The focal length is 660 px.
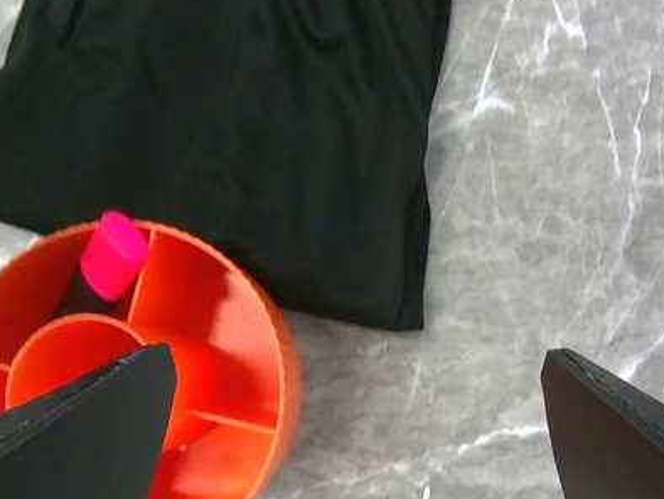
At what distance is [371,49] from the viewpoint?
0.372m

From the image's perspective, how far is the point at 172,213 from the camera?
368mm

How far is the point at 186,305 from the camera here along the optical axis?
0.351 meters

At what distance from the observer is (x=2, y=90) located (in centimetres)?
38.9

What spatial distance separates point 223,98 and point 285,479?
0.707ft

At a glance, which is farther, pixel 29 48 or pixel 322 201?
pixel 29 48

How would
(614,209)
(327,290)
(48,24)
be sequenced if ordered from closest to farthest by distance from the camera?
(327,290), (614,209), (48,24)

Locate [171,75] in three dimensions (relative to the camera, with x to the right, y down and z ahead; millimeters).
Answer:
(-92, -99, 391)

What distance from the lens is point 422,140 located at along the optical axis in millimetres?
360

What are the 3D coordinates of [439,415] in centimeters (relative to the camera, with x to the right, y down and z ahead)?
(6.0, 9.2, 36.2)

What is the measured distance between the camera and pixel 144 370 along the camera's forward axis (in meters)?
0.136

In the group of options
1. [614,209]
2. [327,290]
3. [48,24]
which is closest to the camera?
[327,290]

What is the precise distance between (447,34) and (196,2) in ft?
0.485

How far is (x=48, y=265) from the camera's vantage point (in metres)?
0.313

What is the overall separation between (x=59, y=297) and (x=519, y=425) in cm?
24.7

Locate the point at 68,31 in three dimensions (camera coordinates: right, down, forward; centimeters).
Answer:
(-15.2, -12.6, 39.9)

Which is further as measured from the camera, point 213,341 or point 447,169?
point 447,169

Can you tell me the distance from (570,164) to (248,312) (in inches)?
8.02

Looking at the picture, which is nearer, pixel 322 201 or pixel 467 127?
pixel 322 201

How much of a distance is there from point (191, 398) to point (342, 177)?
0.146 meters

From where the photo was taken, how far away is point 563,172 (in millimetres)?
382

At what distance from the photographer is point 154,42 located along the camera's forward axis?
1.287 feet

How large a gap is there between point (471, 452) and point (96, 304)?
20.9 cm
